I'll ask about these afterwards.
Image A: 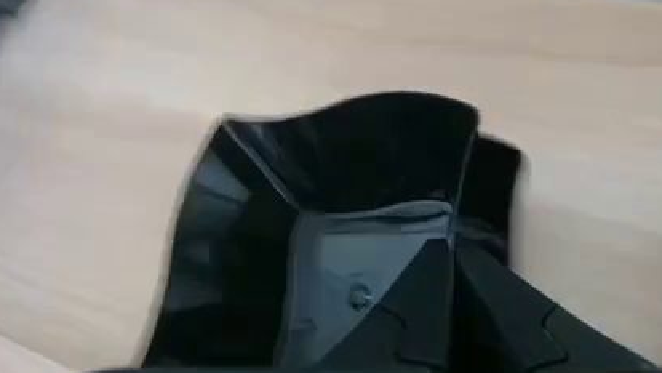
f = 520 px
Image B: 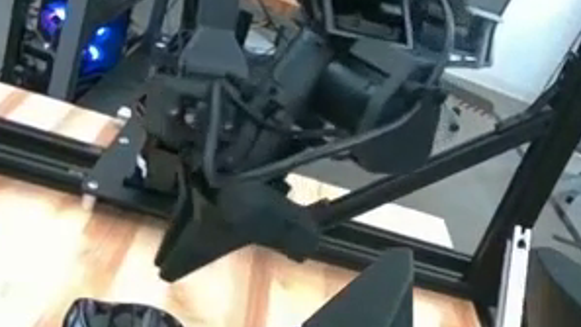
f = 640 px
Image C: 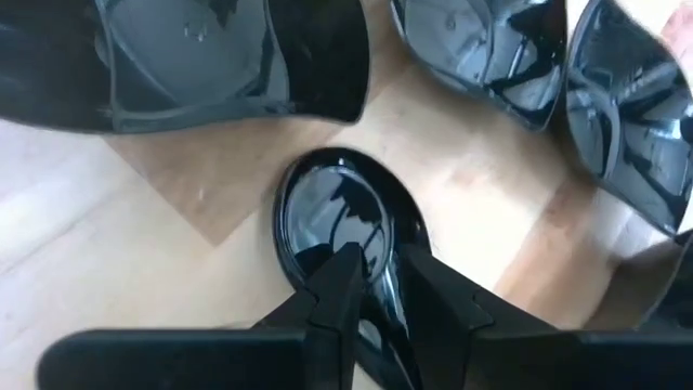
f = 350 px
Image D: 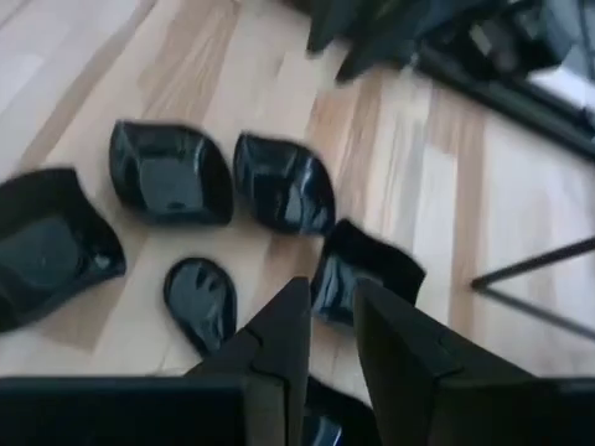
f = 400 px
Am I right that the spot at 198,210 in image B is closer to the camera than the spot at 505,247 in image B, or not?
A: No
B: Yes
B
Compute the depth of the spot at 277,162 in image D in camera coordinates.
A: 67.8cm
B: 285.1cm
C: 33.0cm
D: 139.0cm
C
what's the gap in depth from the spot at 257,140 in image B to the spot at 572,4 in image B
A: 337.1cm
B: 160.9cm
A
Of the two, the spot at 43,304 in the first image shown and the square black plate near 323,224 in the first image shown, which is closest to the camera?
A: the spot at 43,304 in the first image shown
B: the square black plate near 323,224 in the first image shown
B
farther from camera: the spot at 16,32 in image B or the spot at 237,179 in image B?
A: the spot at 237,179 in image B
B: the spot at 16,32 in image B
B
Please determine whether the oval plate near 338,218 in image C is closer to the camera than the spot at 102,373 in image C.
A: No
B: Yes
A
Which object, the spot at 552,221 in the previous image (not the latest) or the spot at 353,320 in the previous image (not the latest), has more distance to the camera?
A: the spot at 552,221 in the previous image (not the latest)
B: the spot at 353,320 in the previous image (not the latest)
A
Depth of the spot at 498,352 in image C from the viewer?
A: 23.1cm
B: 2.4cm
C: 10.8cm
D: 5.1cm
D
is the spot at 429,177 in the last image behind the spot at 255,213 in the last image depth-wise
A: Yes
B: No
A
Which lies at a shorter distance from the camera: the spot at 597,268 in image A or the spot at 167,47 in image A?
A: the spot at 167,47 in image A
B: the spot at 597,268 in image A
B
